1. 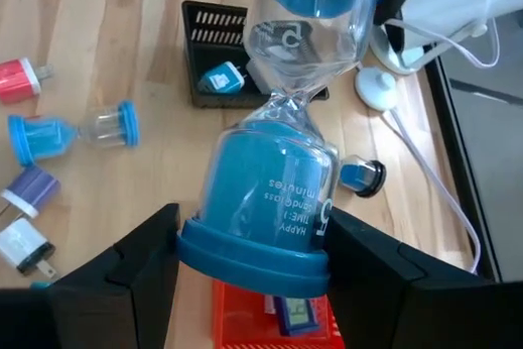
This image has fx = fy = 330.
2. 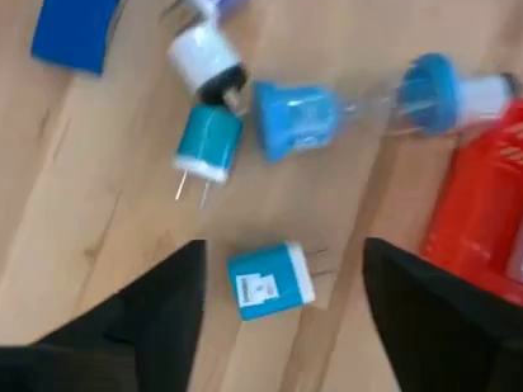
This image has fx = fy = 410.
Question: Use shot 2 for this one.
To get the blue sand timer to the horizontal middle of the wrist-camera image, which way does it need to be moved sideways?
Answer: left

